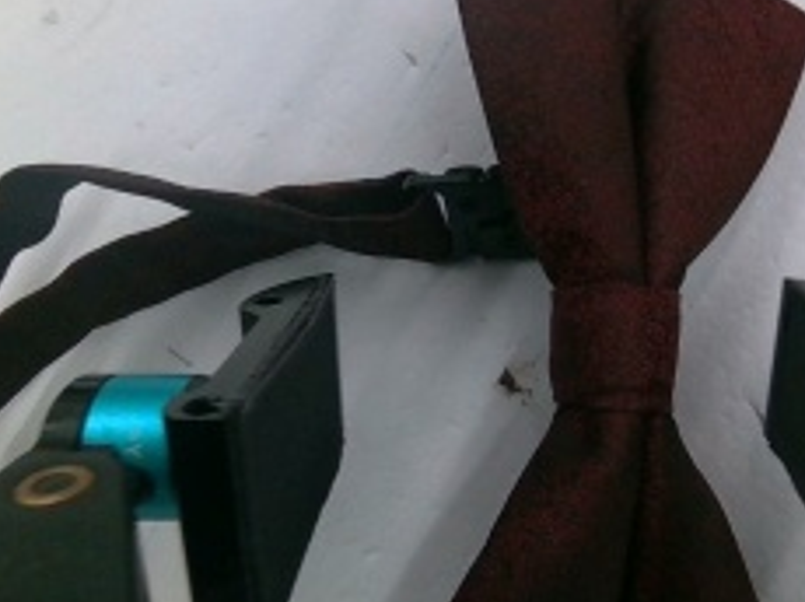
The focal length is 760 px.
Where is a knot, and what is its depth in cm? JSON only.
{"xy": [614, 320], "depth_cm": 8.2}
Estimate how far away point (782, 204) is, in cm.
11.9
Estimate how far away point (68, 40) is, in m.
0.14
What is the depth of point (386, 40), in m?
0.13
